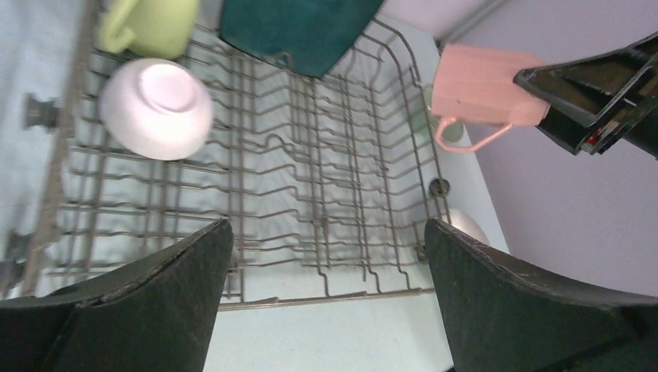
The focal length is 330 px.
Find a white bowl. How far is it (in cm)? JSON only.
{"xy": [154, 100], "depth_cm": 31.6}
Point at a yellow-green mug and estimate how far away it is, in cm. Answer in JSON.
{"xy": [147, 26], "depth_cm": 34.2}
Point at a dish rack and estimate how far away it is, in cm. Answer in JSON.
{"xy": [313, 167], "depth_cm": 48.2}
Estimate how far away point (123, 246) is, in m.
0.32
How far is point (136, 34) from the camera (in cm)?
34.9
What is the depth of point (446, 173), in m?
0.68
